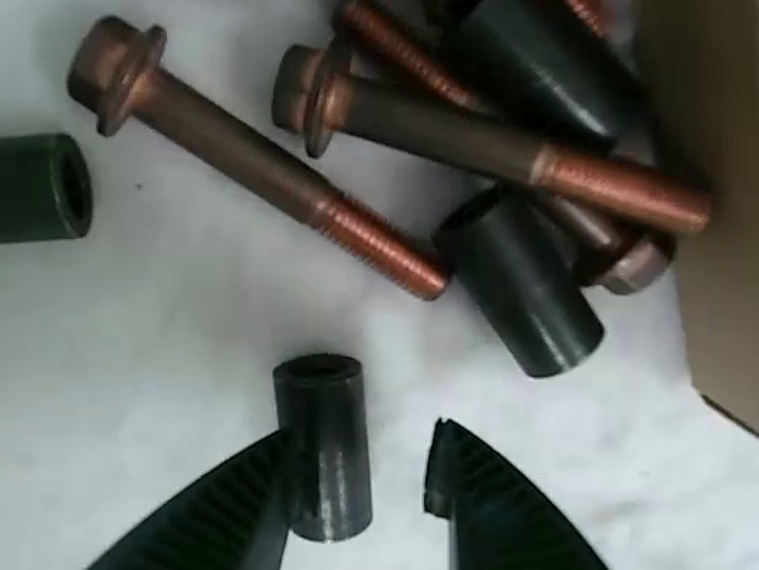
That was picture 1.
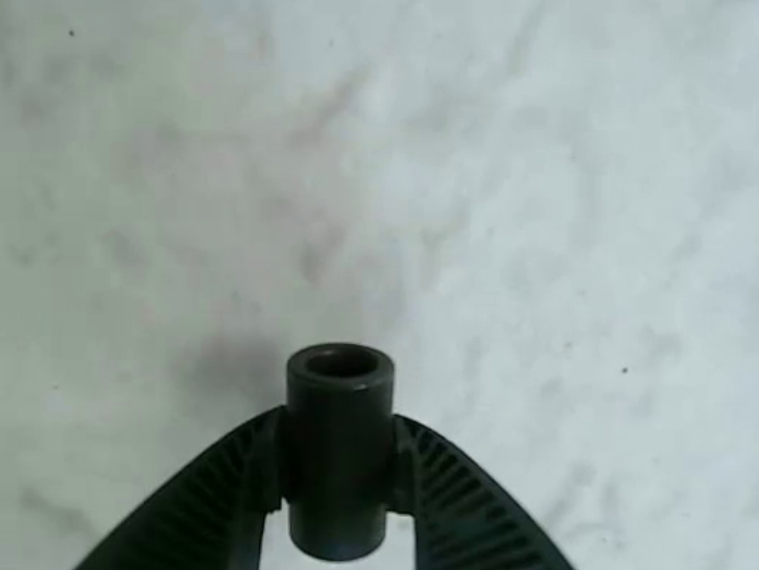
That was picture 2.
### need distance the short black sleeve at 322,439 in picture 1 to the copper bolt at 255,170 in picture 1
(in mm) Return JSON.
{"value_mm": 56}

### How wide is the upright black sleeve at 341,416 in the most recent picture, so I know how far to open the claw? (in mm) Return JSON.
{"value_mm": 18}

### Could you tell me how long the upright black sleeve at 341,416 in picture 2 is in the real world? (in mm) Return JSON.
{"value_mm": 41}

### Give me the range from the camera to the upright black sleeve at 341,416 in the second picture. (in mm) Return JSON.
{"value_mm": 113}

